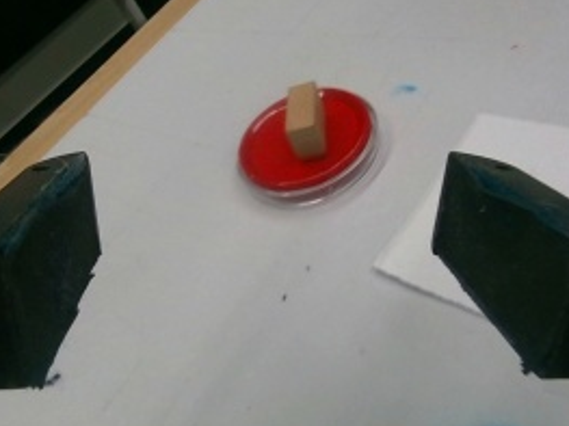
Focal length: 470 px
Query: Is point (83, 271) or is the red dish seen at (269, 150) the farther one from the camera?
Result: the red dish seen at (269, 150)
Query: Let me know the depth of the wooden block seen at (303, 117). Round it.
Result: roughly 23 cm
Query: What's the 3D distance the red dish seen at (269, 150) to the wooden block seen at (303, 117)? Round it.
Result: roughly 4 cm
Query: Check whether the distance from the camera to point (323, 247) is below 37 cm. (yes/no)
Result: yes
